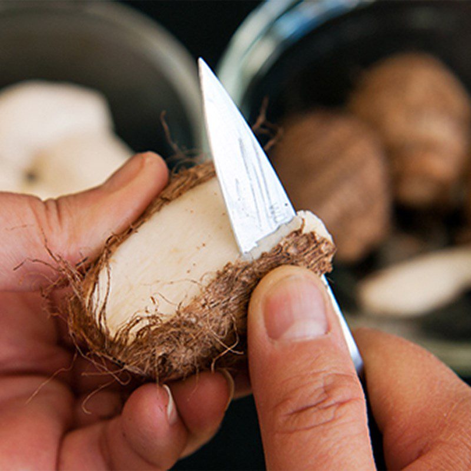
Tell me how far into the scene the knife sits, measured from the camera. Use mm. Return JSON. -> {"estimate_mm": 209}
